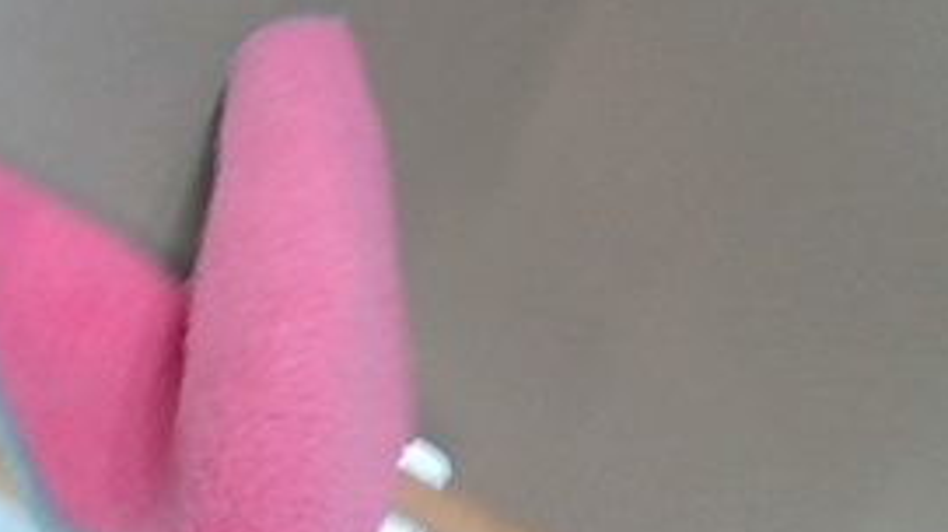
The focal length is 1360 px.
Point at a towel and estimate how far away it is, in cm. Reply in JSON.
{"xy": [201, 432], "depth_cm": 23.7}
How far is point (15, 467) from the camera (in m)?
0.243
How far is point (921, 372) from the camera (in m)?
0.523
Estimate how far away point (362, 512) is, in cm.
22.7
